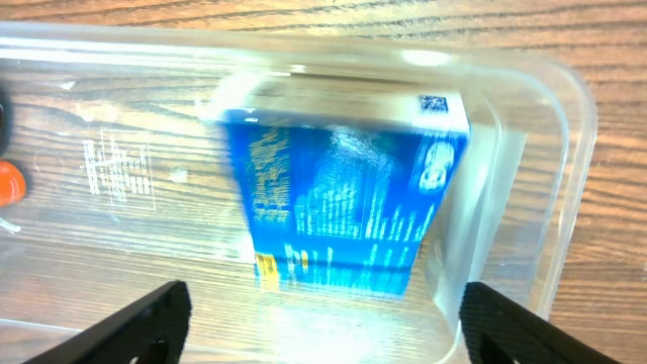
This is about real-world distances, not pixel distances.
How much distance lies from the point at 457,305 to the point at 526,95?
13.1 centimetres

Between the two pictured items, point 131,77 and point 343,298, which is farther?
point 343,298

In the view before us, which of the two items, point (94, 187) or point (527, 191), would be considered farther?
point (94, 187)

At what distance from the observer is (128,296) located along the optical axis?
231mm

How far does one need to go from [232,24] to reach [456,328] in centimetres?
22.8

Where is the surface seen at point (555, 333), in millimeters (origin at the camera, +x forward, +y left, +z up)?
(63, -46, -30)

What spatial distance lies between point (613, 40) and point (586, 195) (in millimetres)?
80

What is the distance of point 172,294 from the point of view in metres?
0.086

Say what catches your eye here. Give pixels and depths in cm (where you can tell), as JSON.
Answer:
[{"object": "blue box", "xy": [344, 202]}, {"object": "end wall", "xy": [566, 182], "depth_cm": 18.0}]

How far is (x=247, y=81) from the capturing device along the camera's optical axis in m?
0.182

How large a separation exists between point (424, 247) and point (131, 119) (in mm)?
192

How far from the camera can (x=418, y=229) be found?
0.147 meters

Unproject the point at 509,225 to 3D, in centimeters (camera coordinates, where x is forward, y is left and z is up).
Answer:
(19.0, -11.0, -2.7)

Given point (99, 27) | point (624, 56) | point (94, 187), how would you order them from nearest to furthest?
point (624, 56) → point (99, 27) → point (94, 187)

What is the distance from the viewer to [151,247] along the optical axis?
0.218 meters

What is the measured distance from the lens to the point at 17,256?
0.757ft

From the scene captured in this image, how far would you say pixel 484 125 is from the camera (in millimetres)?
176

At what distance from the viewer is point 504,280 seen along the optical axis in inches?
7.85
